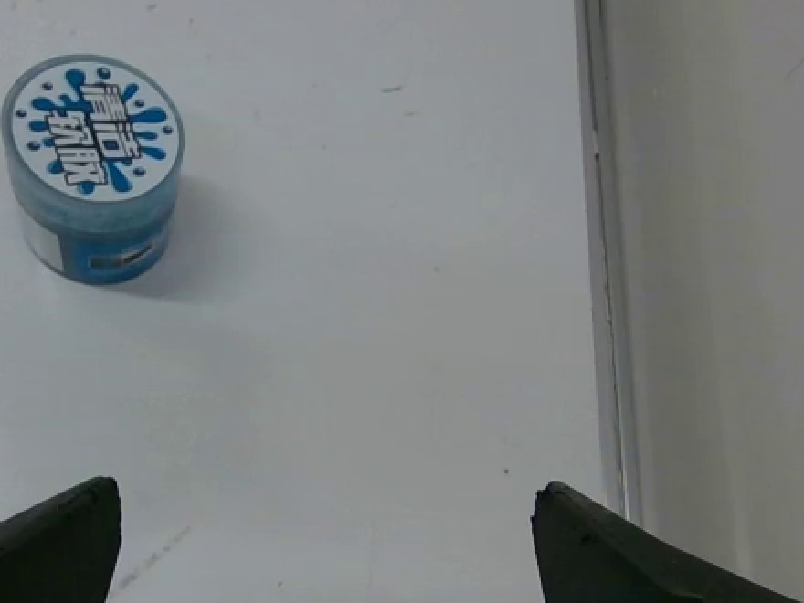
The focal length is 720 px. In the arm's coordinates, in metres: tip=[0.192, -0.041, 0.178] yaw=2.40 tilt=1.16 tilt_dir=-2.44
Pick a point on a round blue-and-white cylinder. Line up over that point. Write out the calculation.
Round blue-and-white cylinder: pixel (94, 143)
Where the gripper would land: (222, 549)
Error right in the picture ≈ -0.063 m
Error up in the picture ≈ 0.137 m
Picture right, in the arm's axes = (cos(yaw), sin(yaw)) = (cos(2.40), sin(2.40)) = (-0.737, 0.675)
Picture up, in the arm's axes = (-sin(yaw), cos(yaw)) = (-0.675, -0.737)
Move = error right × picture right + error up × picture up = -0.063 × (-0.737, 0.675) + 0.137 × (-0.675, -0.737) = (-0.046, -0.143) m
New position = tip + move = (0.192, -0.041) + (-0.046, -0.143) = (0.146, -0.184) m
Distance to move = √((-0.046)² + (-0.143)²) = 0.150 m
Lined up before the move (within 0.02 m)? 0.150 ≥ 0.02, so no
